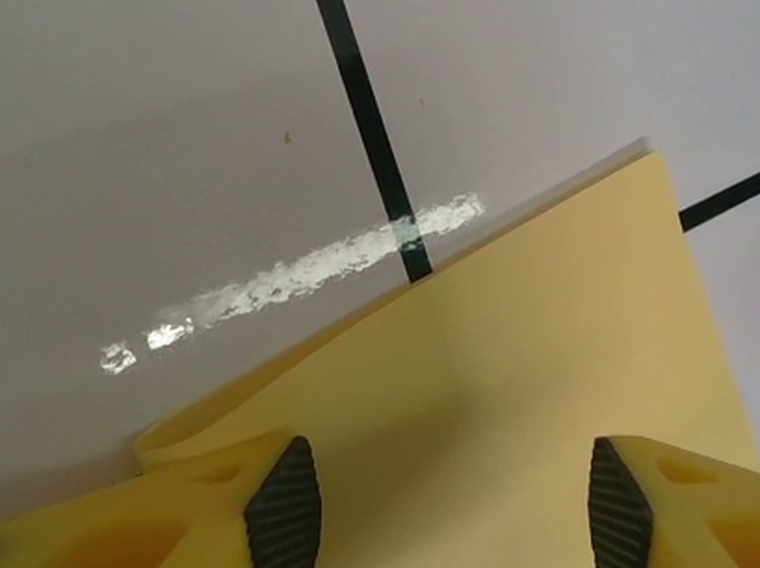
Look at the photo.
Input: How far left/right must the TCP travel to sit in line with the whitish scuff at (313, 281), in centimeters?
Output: left by 2
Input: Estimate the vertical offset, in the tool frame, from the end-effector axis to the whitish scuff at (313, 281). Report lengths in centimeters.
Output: up by 2
